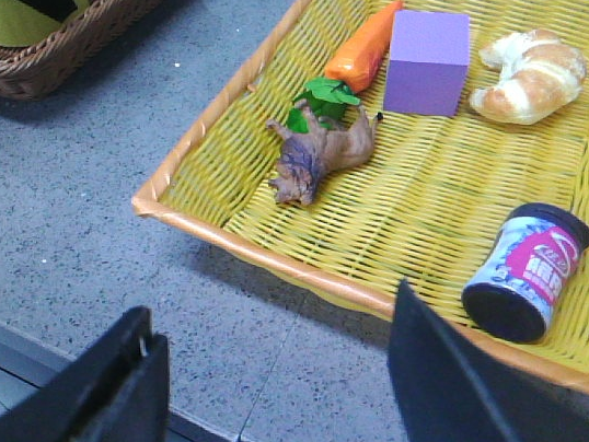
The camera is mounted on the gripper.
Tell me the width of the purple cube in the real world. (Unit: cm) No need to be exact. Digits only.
6

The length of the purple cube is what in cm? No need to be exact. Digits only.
8

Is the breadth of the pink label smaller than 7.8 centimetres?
Yes

